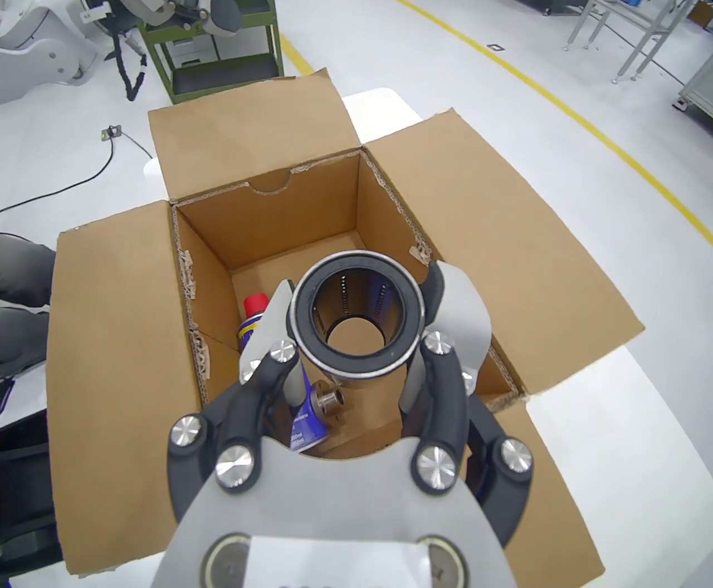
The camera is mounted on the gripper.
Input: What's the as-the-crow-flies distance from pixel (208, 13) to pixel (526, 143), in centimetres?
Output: 188.2 centimetres
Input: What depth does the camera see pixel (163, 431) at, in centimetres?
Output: 18.7 centimetres
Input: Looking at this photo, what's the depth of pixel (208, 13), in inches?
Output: 10.9 inches
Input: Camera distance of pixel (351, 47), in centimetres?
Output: 192.8 centimetres
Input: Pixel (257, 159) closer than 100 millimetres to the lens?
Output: no
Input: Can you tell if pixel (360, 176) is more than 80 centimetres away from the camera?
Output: no
